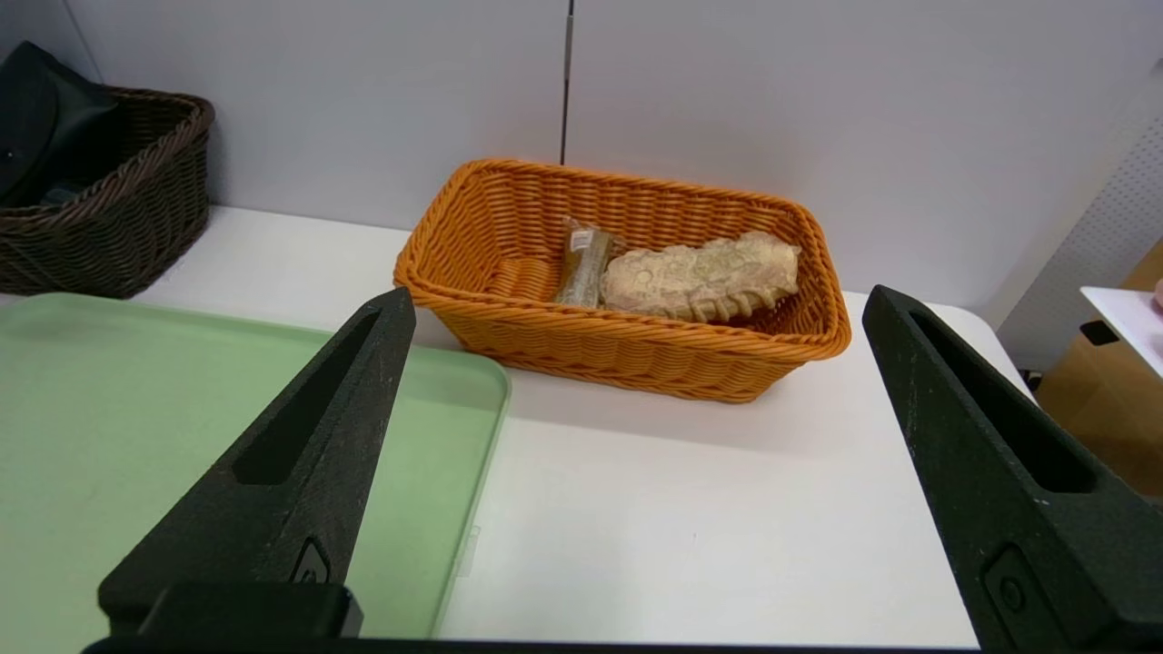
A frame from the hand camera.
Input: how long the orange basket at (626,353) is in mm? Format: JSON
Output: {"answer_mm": 293}
